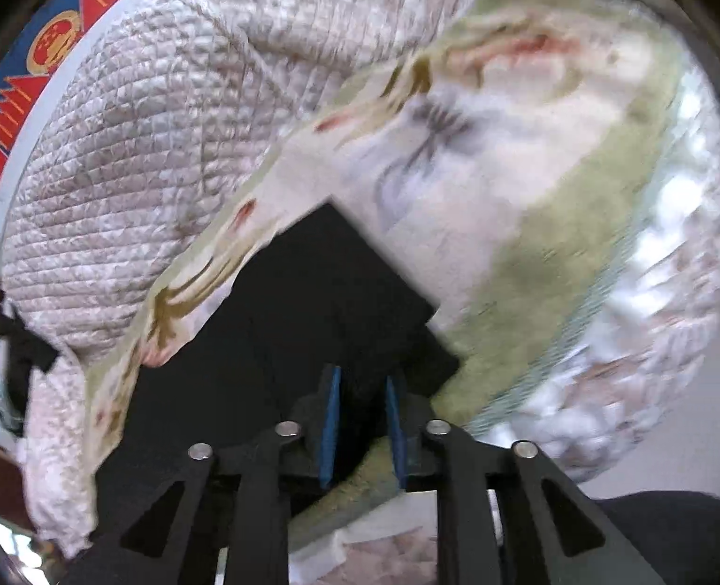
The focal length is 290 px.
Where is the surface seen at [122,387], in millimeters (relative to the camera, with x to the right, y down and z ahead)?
(-422, 165, 362)

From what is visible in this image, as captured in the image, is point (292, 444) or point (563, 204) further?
point (563, 204)

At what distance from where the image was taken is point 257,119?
1.410 feet

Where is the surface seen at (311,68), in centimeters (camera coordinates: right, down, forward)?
(-8.6, -40.5, 40.2)

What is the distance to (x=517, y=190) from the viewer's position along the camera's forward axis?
0.480ft

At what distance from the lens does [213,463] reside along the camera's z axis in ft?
0.198

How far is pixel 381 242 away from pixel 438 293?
64 millimetres

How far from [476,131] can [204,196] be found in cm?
45.9

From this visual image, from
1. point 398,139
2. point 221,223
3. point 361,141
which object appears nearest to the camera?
point 398,139

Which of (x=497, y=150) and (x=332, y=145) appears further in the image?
(x=332, y=145)

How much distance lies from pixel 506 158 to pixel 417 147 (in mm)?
92

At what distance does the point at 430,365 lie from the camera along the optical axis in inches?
5.62

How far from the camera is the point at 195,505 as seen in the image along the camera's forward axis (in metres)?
0.044

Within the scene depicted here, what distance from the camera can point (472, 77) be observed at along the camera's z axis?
24.6cm

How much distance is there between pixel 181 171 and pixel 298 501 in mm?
504

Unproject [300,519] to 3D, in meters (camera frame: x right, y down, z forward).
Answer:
(-0.037, 0.140, 0.136)

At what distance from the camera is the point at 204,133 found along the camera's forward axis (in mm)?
384

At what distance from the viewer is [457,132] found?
0.203m

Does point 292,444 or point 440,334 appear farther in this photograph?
point 440,334

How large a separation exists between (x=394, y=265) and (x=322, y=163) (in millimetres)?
189

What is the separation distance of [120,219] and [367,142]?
0.491m

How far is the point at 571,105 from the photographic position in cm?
16.1

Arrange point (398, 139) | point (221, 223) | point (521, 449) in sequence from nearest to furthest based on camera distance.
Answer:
point (521, 449) < point (398, 139) < point (221, 223)
